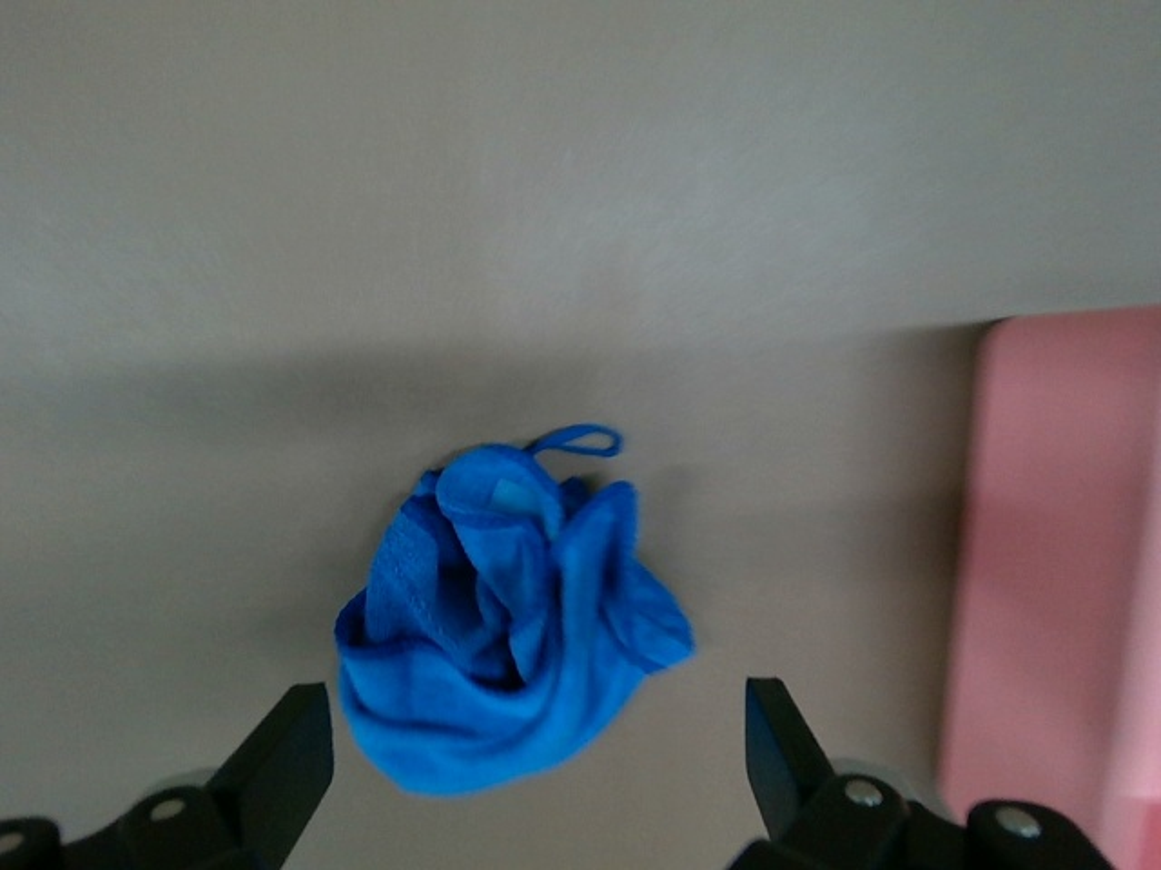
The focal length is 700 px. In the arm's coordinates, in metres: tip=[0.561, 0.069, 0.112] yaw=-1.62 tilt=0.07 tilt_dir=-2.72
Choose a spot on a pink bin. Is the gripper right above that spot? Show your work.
Pink bin: at (1054, 680)
Spot straight below the gripper: (544, 566)
Error right in the image ≈ 0.171 m
Error up in the image ≈ -0.036 m
Image right, in the arm's axes = (cos(yaw), sin(yaw)) = (cos(-1.62), sin(-1.62)) = (-0.049, -0.999)
Image up, in the arm's axes = (-sin(yaw), cos(yaw)) = (0.999, -0.049)
Move = error right * image right + error up * image up = 0.171 * (-0.049, -0.999) + (-0.036) * (0.999, -0.049) = (-0.044, -0.169) m
Target = tip + move = (0.561, 0.069) + (-0.044, -0.169) = (0.517, -0.100) m
Length of the move = sqrt((-0.044)^2 + (-0.169)^2) = 0.175 m
Lined up (within 0.02 m)? 0.175 >= 0.02, so no
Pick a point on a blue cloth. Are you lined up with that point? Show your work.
Blue cloth: at (505, 624)
Spot straight below the gripper: (544, 566)
Error right in the image ≈ -0.015 m
Error up in the image ≈ -0.022 m
Image right, in the arm's axes = (cos(yaw), sin(yaw)) = (cos(-1.62), sin(-1.62)) = (-0.049, -0.999)
Image up, in the arm's axes = (-sin(yaw), cos(yaw)) = (0.999, -0.049)
Move = error right * image right + error up * image up = -0.015 * (-0.049, -0.999) + (-0.022) * (0.999, -0.049) = (-0.021, 0.016) m
Target = tip + move = (0.561, 0.069) + (-0.021, 0.016) = (0.540, 0.085) m
Length of the move = sqrt((-0.021)^2 + 0.016^2) = 0.026 m
Lined up (within 0.02 m)? 0.026 >= 0.02, so no
